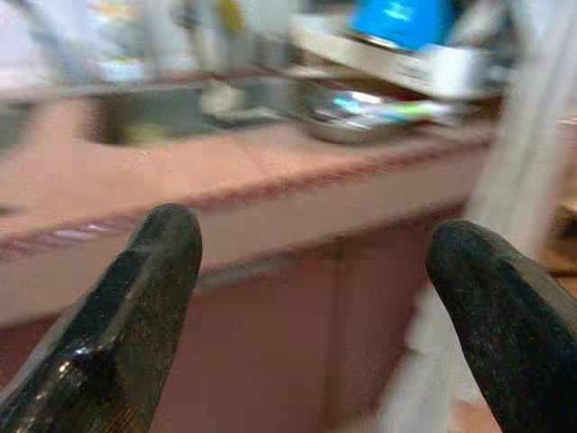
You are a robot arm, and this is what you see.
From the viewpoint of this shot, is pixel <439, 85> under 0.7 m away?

yes

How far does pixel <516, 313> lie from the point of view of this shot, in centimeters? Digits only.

6.7

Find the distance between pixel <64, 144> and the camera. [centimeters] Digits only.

42.0

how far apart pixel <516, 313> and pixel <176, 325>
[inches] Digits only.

2.7

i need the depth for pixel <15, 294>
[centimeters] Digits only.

28.0

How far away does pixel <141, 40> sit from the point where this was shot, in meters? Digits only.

0.641

